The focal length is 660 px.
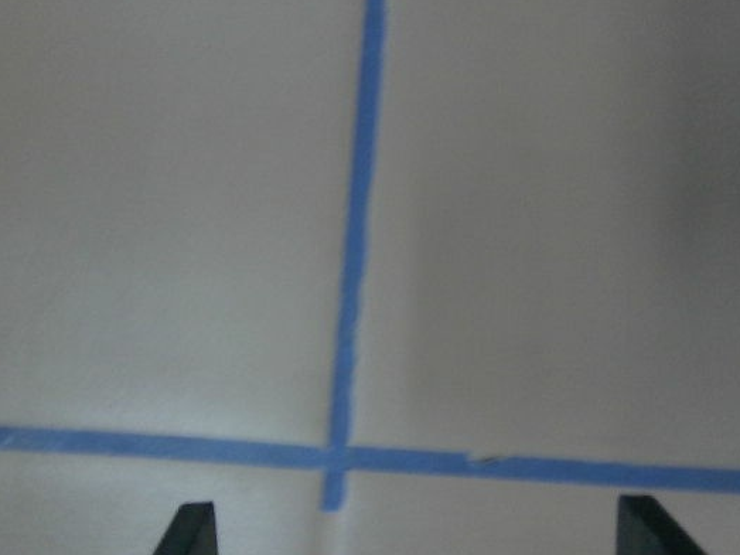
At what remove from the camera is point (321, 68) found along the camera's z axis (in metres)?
0.27

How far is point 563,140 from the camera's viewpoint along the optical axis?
0.882ft

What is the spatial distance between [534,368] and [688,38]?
0.15 m

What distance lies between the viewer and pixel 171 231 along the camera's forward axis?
271 millimetres

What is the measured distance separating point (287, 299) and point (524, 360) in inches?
3.91

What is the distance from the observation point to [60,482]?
27.1cm

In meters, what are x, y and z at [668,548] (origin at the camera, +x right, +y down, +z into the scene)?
(0.055, 0.050, 0.121)

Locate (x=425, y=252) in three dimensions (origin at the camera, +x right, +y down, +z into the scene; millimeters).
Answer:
(23, -10, 269)

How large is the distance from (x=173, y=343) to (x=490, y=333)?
13.0cm

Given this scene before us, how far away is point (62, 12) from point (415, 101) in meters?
0.15

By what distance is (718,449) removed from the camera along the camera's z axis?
0.27 m

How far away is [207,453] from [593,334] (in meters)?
0.17

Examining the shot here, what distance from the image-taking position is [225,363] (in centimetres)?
27.0

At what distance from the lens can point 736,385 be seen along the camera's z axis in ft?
0.88

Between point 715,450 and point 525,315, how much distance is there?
3.70 inches

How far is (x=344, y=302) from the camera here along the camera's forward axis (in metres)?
0.27

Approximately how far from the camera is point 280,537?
0.882 ft

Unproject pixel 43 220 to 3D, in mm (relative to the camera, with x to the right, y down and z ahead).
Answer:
(-136, -24, 272)
